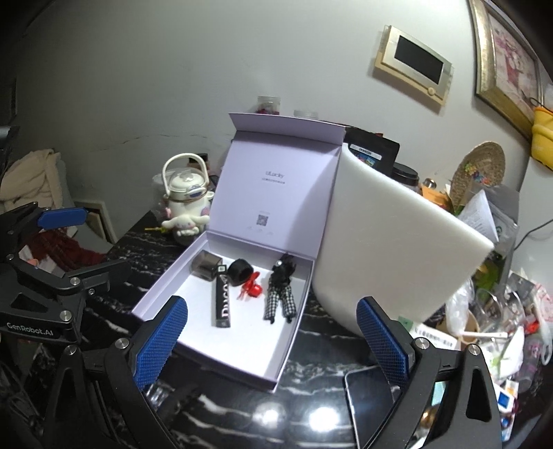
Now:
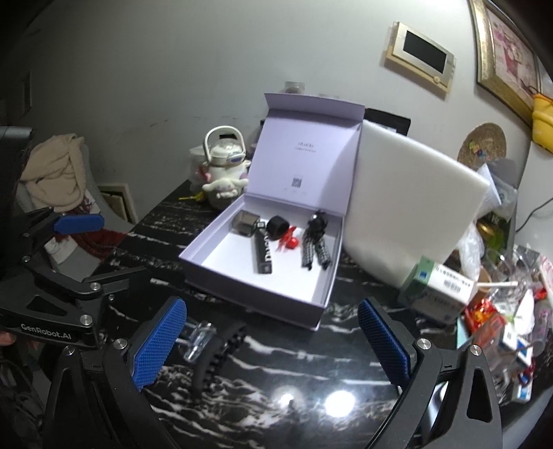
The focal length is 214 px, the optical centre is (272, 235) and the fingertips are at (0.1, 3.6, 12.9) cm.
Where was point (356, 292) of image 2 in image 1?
[323, 348]
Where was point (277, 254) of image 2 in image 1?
[238, 303]
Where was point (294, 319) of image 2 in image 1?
[250, 382]
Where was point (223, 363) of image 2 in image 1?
[179, 420]
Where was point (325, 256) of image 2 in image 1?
[289, 308]
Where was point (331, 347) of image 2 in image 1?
[288, 411]
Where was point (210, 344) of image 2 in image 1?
[165, 403]
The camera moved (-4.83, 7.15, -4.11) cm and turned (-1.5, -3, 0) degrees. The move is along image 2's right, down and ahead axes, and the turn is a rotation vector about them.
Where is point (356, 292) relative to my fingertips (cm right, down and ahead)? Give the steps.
In image 1: (323, 348)
Lens distortion: too large to triangulate
Estimated depth ≈ 33.3 cm
Right of the camera ≈ 14.3 cm
Down from the camera ≈ 9.5 cm
Offset = (right, down, depth) - fingertips = (14.3, 9.5, 33.3) - (0.1, 3.6, 12.9) = (14.2, 5.9, 20.4) cm
Would closing now pinch that exact spot? no
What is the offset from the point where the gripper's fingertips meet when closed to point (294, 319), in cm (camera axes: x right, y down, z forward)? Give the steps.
In image 1: (250, 382)
Lens distortion: too large to triangulate
Estimated depth ≈ 28.0 cm
Right of the camera ≈ 3.0 cm
Down from the camera ≈ 11.7 cm
Offset = (right, down, depth) - fingertips = (3.0, 11.7, 28.0) - (0.1, 3.6, 12.9) = (2.9, 8.1, 15.1) cm
Would closing now pinch that exact spot? no
